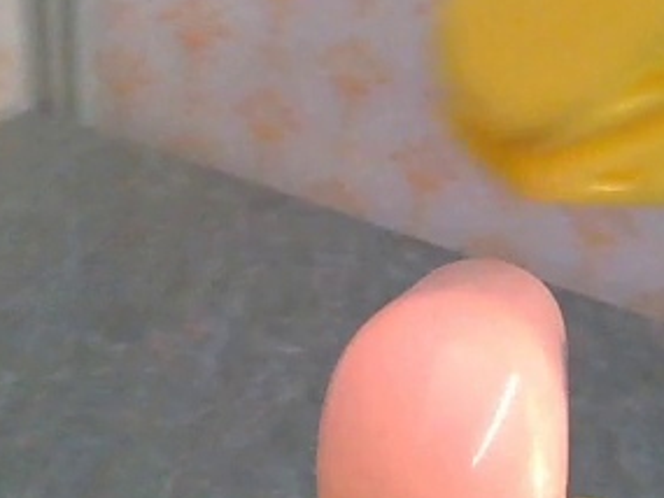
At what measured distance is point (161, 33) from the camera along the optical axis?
0.768 m

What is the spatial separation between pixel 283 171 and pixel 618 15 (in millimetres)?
712

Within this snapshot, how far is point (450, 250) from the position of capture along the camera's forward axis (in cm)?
69.1

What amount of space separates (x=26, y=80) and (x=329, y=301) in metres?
0.370

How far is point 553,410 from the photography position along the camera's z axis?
0.238 ft

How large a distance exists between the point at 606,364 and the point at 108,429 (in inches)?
12.36

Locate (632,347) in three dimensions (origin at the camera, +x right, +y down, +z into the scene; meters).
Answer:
(0.206, 0.068, 0.611)

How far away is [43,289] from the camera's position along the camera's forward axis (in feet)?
1.953

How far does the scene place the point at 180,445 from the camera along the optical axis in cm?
49.8

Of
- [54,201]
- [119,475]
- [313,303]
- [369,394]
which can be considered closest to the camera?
[369,394]

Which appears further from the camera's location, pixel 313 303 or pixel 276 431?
pixel 313 303

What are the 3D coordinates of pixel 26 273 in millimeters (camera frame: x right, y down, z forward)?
(-194, 15, 608)

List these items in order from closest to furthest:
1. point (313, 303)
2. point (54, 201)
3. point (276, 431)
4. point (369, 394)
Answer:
1. point (369, 394)
2. point (276, 431)
3. point (313, 303)
4. point (54, 201)

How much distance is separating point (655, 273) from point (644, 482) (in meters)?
0.219

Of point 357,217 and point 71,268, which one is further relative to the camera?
point 357,217

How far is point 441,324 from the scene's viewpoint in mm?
74

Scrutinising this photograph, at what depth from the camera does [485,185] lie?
0.707 meters

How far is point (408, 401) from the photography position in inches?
2.78

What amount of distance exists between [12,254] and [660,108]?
1.918 feet

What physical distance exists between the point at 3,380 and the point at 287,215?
0.827 feet

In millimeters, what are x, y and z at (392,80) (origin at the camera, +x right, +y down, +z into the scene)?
(47, -129, 700)

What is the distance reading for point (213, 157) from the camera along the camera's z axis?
31.72 inches

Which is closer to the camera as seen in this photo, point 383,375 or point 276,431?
point 383,375
